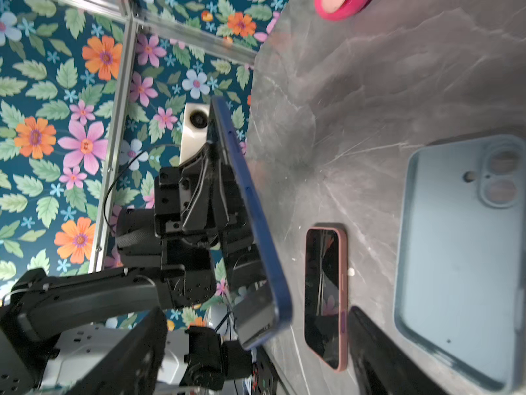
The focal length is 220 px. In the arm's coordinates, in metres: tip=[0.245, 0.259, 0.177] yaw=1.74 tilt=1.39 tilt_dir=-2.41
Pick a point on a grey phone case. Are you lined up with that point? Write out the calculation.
Grey phone case: at (466, 217)
Going straight down, the gripper lands at: (490, 315)
Offset right in the image ~ 0.012 m (as if seen from straight overhead; perspective puts the point's pixel left of the landing spot)
Offset up in the image ~ 0.060 m
Image right, in the arm's axes = (cos(yaw), sin(yaw)) = (cos(1.74), sin(1.74)) = (-0.168, 0.986)
Image up, in the arm's axes = (-sin(yaw), cos(yaw)) = (-0.986, -0.168)
Move = offset right * image right + offset up * image up = 0.012 * (-0.168, 0.986) + 0.060 * (-0.986, -0.168) = (-0.061, 0.002) m
Target = tip + move = (0.245, 0.259) + (-0.061, 0.002) = (0.184, 0.261) m
Distance to move = sqrt((-0.061)**2 + 0.002**2) = 0.061 m
Lined up (within 0.02 m)? 0.061 >= 0.02, so no
